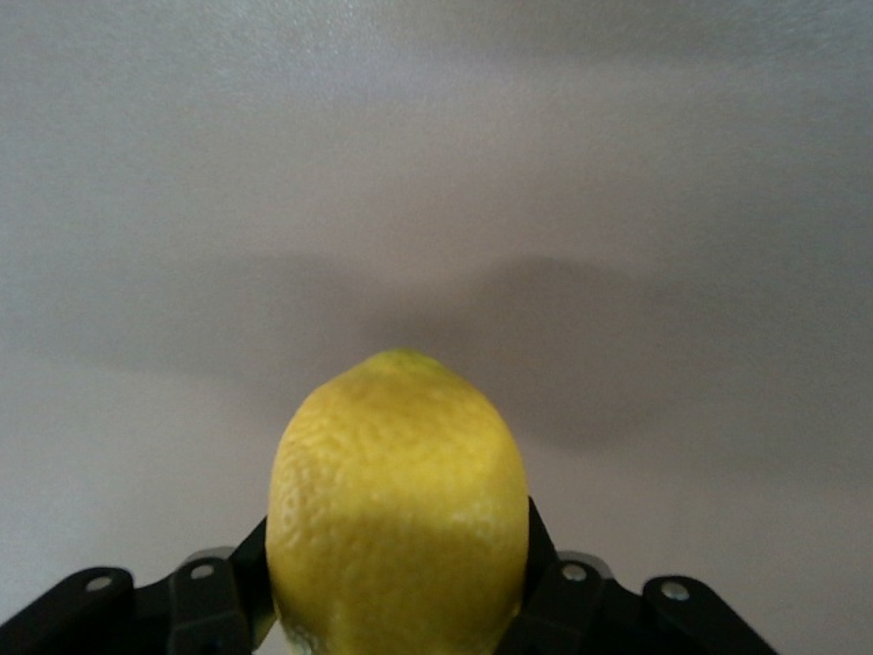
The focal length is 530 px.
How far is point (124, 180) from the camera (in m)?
0.177
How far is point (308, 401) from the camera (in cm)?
12.5
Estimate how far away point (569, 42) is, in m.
0.142
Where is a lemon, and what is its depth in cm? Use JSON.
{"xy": [398, 515], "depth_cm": 10.4}
